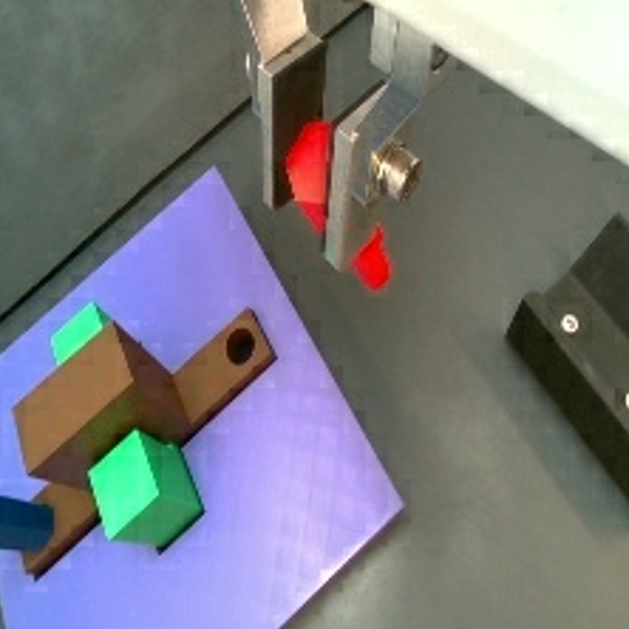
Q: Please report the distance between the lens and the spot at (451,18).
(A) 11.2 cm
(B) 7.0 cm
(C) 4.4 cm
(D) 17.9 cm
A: (B) 7.0 cm
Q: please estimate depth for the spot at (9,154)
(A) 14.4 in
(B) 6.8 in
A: (A) 14.4 in
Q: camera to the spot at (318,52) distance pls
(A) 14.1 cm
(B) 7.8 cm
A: (A) 14.1 cm
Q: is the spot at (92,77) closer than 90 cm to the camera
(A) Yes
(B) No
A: (A) Yes
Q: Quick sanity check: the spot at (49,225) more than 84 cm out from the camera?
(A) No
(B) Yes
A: (A) No
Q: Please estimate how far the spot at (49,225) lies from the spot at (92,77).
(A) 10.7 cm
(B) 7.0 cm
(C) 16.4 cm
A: (A) 10.7 cm
